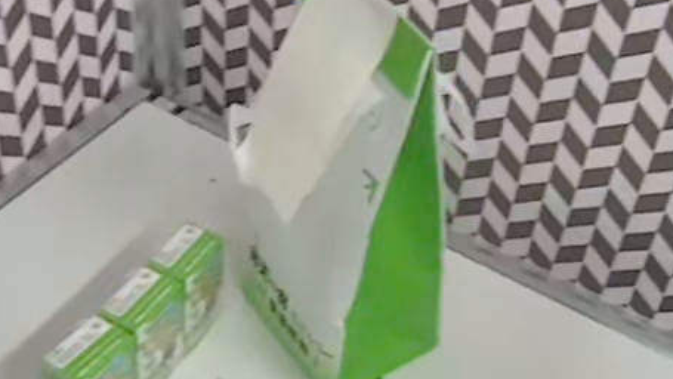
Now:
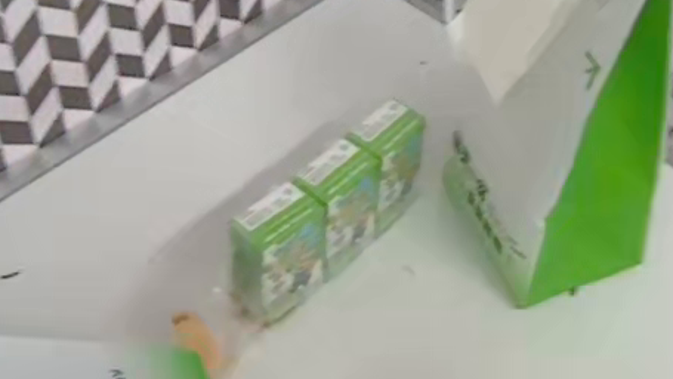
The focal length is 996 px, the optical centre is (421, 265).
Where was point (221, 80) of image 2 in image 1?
[9, 217]
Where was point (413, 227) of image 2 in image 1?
[220, 340]
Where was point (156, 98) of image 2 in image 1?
out of view
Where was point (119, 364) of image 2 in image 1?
out of view
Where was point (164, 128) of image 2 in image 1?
out of view
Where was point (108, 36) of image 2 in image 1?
out of view
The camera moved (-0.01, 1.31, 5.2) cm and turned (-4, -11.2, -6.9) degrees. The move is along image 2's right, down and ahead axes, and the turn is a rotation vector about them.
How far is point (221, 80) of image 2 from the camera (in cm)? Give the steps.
Same point in image 1: (9, 217)
Lens distortion: small, but non-square pixels can throw off triangulation
Estimated depth ~ 73.3 cm
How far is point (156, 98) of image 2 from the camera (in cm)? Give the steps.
Same point in image 1: out of view, so can't triangulate
Estimated depth ~ 72.6 cm
